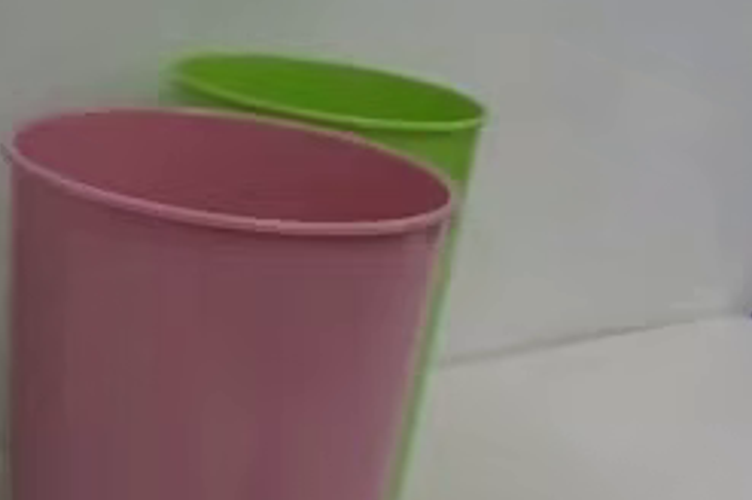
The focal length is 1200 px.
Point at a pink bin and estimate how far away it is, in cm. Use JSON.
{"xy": [211, 379], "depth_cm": 38.7}
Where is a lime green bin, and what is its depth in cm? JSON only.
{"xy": [442, 129], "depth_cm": 55.5}
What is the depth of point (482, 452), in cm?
76.6
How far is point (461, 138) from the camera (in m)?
0.57
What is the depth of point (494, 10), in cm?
77.0
